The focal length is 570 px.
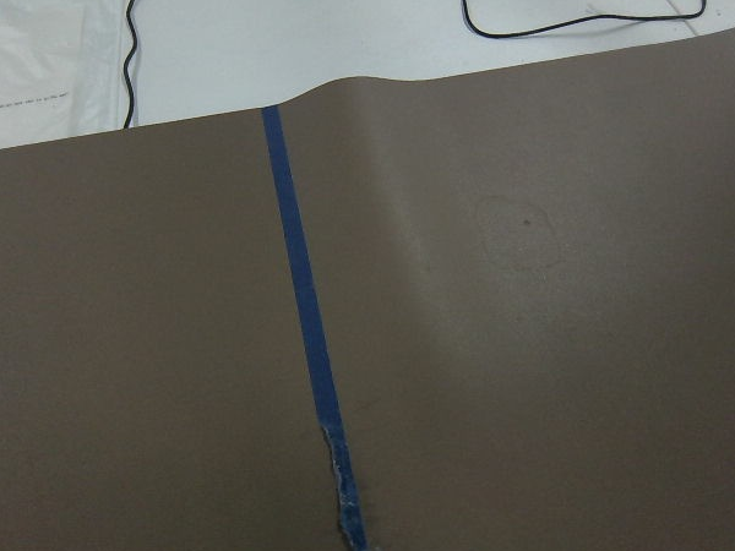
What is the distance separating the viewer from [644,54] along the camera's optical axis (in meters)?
0.37

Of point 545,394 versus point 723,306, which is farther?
point 723,306

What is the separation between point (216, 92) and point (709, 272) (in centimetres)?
41.1

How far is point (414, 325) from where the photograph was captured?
270 mm

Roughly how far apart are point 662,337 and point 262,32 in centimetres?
45.2

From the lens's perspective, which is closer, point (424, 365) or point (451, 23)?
point (424, 365)

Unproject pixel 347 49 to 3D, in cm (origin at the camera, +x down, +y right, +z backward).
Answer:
(-21.2, -1.9, -53.4)

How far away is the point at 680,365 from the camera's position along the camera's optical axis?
0.846 feet

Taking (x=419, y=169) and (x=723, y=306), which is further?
(x=419, y=169)

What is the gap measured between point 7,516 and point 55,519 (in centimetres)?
2.0

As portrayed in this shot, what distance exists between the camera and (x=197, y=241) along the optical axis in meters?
0.30

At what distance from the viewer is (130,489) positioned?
0.769 ft

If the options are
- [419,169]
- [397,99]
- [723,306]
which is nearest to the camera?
[723,306]

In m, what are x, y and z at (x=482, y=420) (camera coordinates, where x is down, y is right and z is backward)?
(0.063, 0.050, -0.246)

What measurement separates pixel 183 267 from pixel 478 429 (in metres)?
0.16

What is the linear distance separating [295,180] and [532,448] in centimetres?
18.3

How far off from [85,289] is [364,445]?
0.518ft

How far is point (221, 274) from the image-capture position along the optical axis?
0.29 metres

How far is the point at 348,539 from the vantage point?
223 mm

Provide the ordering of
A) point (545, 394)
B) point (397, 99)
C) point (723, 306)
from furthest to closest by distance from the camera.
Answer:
point (397, 99) → point (723, 306) → point (545, 394)

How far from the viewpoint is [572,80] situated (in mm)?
354

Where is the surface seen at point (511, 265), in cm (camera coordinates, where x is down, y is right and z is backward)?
(-0.5, 7.2, -28.6)

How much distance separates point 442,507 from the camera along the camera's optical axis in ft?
0.75
